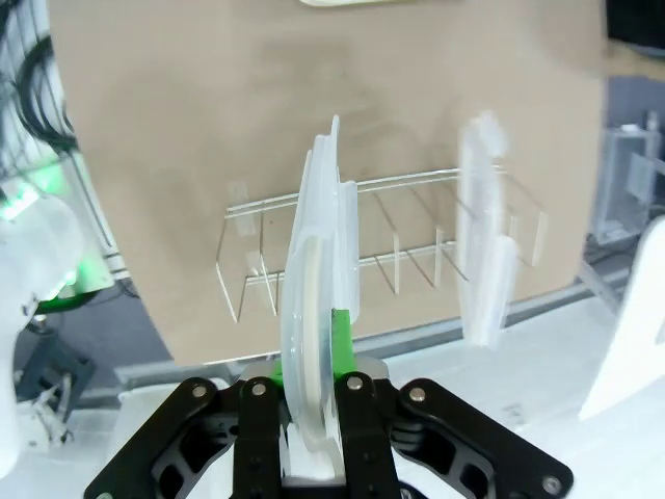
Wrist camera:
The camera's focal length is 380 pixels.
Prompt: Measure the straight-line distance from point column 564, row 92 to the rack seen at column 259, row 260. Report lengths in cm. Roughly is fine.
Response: 40 cm

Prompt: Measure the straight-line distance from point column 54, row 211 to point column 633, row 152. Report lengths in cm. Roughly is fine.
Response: 205 cm

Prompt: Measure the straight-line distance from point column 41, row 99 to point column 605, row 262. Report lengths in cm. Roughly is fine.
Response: 224 cm

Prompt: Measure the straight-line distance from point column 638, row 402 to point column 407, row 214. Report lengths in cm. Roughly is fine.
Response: 166 cm

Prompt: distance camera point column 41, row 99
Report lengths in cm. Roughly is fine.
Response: 40 cm

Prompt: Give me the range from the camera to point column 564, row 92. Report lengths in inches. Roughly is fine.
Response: 13 in

